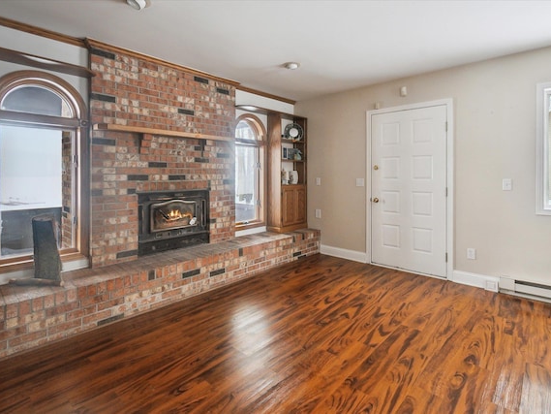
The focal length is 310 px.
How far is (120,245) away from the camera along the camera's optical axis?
3149 millimetres

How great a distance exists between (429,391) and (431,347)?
54 cm

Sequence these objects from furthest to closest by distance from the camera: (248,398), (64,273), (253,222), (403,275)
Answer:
(253,222)
(403,275)
(64,273)
(248,398)

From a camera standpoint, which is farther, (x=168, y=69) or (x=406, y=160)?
(x=406, y=160)

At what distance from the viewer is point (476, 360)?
2.18 meters

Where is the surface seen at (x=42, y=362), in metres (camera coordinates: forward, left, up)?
(2.12, 1.60, -1.06)

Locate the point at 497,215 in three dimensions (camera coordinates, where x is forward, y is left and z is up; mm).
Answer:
(3478, -2429, -95)

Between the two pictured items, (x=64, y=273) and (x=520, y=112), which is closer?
(x=64, y=273)

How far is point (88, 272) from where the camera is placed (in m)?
2.81

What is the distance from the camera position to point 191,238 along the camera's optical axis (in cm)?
386

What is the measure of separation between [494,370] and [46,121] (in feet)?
12.9

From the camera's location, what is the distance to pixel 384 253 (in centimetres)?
439

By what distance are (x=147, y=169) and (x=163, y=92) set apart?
862 millimetres

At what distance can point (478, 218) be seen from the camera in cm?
361

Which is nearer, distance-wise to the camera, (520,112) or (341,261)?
(520,112)

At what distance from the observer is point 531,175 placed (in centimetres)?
325

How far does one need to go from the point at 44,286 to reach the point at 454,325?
339cm

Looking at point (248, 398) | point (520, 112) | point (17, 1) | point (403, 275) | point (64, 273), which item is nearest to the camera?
point (248, 398)

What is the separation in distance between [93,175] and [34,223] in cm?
65

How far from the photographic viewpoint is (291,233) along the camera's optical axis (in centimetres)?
487

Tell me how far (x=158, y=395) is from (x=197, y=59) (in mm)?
3118

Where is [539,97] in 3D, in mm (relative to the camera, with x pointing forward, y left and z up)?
(3177, -2640, 1093)

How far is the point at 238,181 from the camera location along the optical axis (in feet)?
15.2
